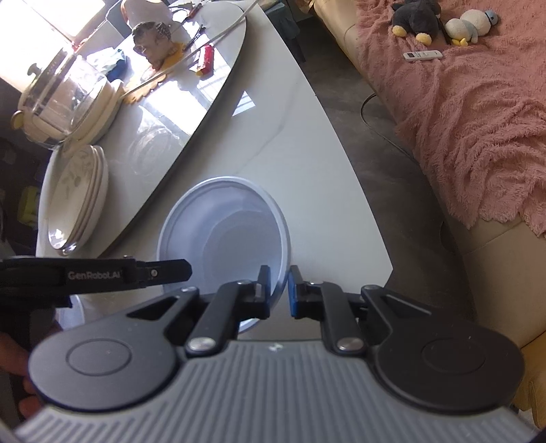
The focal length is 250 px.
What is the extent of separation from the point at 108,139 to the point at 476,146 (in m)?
0.874

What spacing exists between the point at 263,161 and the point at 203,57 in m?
0.246

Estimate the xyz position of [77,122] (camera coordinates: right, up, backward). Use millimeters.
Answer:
(-414, 185, -379)

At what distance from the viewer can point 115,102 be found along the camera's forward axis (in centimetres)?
41.1

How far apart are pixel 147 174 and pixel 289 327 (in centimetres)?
27.4

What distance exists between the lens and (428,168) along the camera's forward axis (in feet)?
2.005

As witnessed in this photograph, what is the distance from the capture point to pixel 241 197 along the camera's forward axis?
19.2 centimetres

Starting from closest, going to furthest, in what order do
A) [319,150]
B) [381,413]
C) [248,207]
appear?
1. [381,413]
2. [248,207]
3. [319,150]

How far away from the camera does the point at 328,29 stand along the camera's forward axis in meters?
1.101

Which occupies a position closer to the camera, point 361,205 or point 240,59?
point 361,205

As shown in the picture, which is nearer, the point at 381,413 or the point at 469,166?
the point at 381,413

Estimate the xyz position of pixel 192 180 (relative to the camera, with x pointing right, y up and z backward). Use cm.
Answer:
(-10.8, 4.1, -31.0)

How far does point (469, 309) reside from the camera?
2.204ft

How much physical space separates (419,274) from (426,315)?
0.901m

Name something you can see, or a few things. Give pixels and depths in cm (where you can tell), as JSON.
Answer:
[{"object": "glass-lidded pot", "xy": [65, 99]}, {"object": "pink-covered sofa", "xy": [470, 112], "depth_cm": 53.8}, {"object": "raised glass turntable", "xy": [191, 99]}]

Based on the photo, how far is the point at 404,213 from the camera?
90.2 cm

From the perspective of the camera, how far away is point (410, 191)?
3.019 feet

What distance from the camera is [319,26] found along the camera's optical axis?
4.913ft
